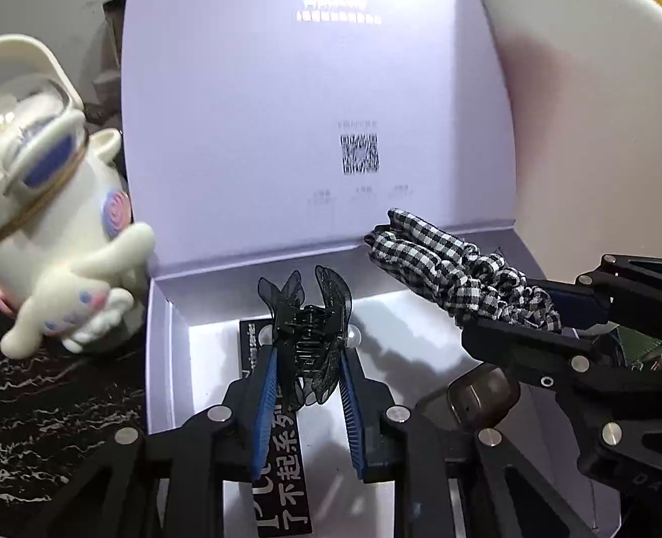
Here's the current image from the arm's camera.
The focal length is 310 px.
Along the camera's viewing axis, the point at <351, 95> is 132 millimetres out.
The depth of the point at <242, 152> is 128 millimetres.
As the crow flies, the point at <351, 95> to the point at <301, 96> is 24 millimetres.
